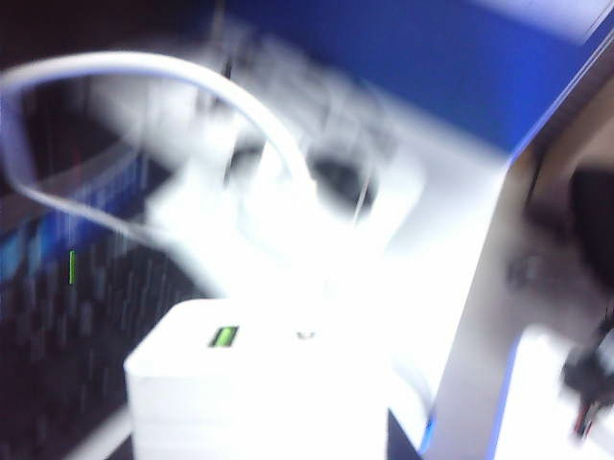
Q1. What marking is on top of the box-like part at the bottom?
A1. A small green and black rectangle

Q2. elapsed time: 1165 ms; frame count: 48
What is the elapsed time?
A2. 1165 ms

Q3. What's the z-distance of the surface at (x=550, y=185) from the camera?
A3. Roughly 169.7 cm.

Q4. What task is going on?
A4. The view is too blurred and overexposed to tell what task is going on.

Q5. need distance the surface at (x=322, y=205) to the surface at (x=550, y=185)
A5. Roughly 146.7 cm.

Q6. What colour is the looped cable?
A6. The looped cable is white.

